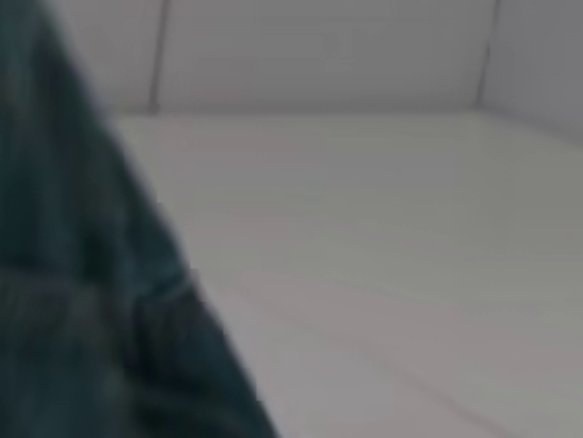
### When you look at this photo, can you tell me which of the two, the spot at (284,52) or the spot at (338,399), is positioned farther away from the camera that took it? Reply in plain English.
It would be the spot at (284,52).

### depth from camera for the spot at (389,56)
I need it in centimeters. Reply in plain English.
The depth is 99.7 centimeters.

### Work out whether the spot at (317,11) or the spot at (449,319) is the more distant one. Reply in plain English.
The spot at (317,11) is the farther one.

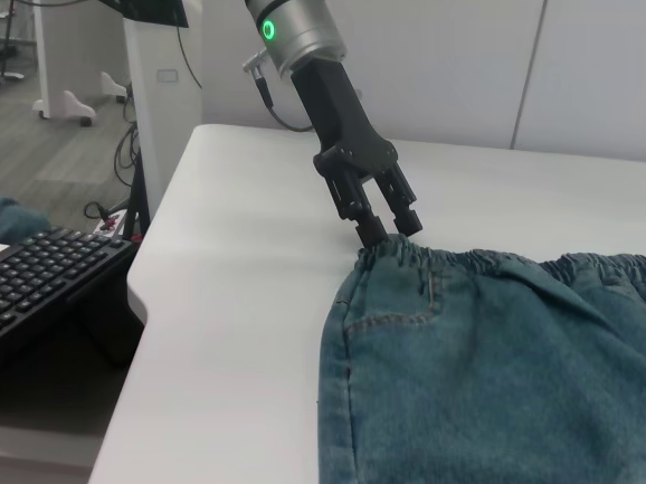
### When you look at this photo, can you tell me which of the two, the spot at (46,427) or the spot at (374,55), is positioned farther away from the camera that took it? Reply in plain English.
It would be the spot at (374,55).

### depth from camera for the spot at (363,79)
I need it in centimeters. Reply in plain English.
The depth is 78.3 centimeters.

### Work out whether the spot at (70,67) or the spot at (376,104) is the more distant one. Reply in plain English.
The spot at (70,67) is the farther one.

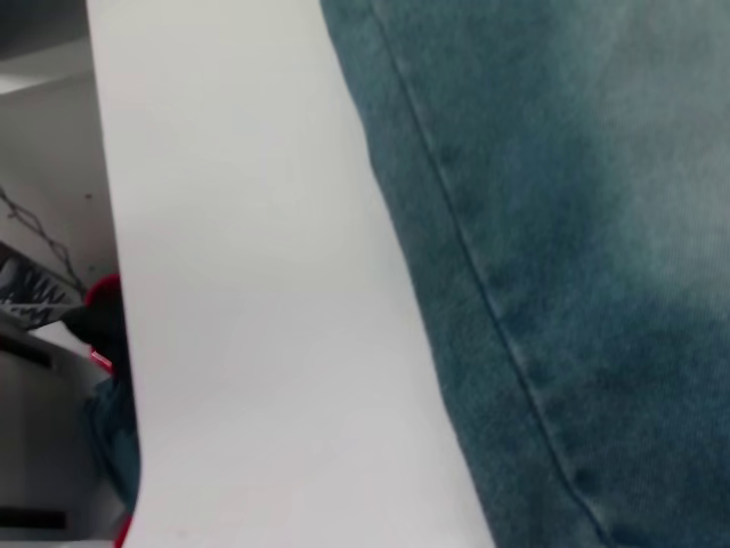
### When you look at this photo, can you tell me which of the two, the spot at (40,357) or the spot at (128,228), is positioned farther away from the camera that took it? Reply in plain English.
It would be the spot at (40,357).

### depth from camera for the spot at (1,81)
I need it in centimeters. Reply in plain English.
The depth is 60.1 centimeters.

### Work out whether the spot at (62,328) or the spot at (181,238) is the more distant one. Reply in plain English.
The spot at (62,328) is the farther one.

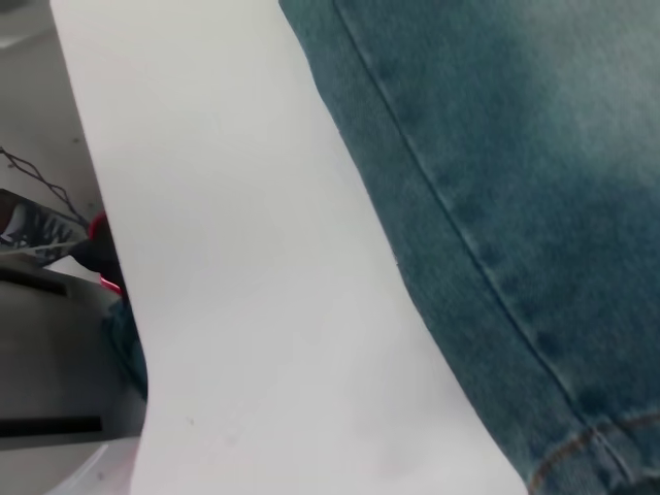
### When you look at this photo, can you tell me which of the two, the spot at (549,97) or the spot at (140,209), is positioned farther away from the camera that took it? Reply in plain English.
It would be the spot at (140,209).

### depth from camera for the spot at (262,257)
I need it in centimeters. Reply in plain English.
The depth is 25.0 centimeters.

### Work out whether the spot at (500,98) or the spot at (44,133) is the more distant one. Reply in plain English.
The spot at (44,133) is the farther one.

